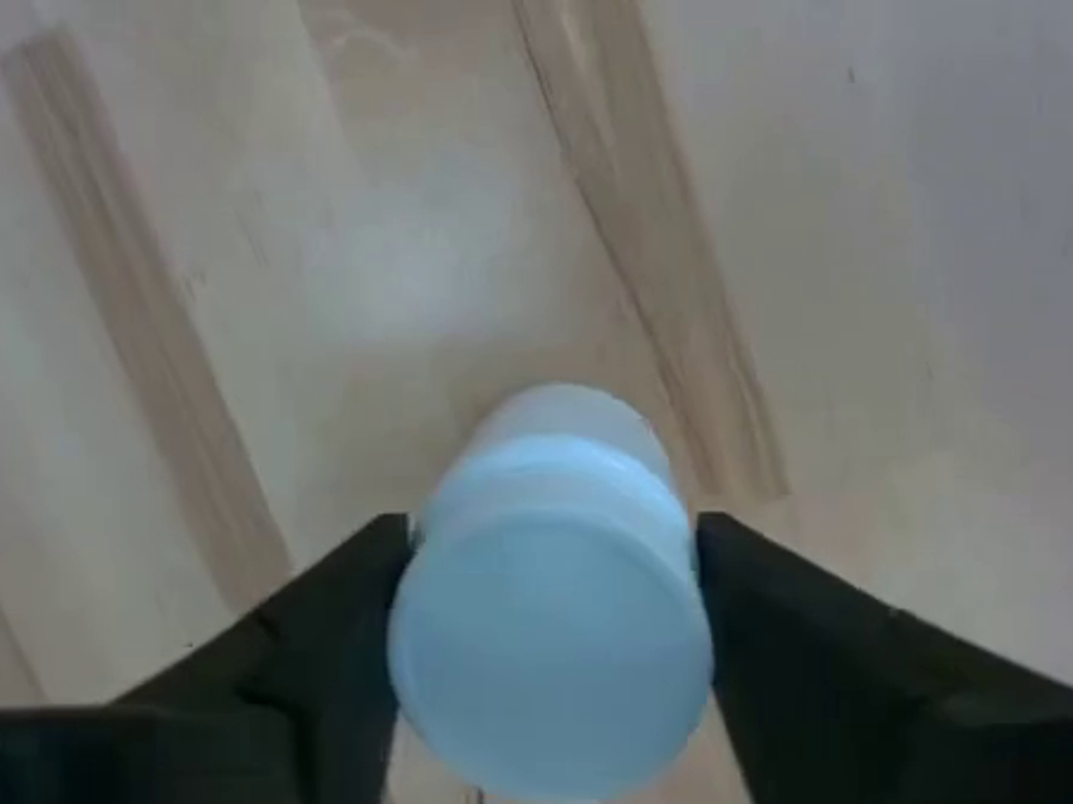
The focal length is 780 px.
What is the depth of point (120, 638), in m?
0.173
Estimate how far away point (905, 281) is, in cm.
13.5
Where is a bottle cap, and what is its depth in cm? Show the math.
Pixel: (553, 631)
Endpoints: (398, 592), (700, 592)
Size in pixels = 700 − 398 = 302 px
Actual size ≈ 3.3 cm
Depth = focal length × actual size / size in pixels = 780 × 3.3 / 302 = 8.5 cm
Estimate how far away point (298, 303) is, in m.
0.152
